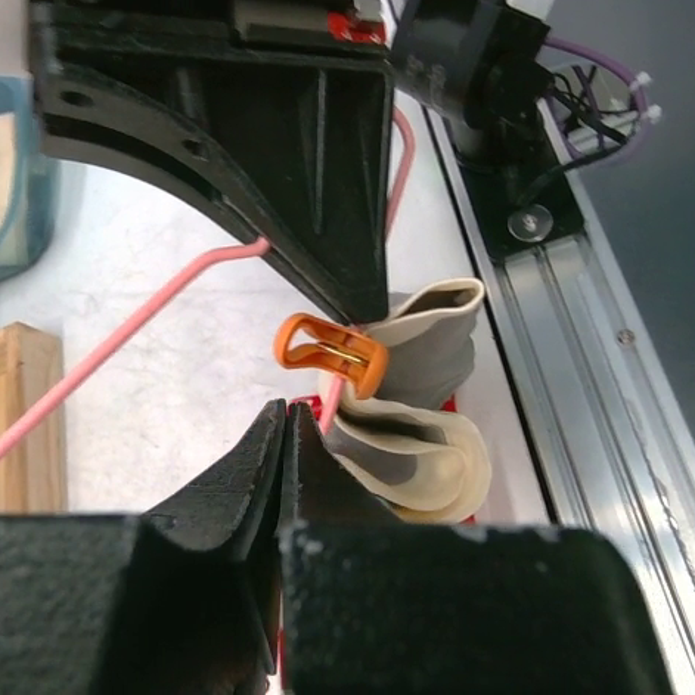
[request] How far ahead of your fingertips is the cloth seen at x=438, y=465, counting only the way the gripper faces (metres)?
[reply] 0.013 metres.
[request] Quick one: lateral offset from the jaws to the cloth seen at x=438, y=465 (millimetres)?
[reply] Right 48 millimetres.
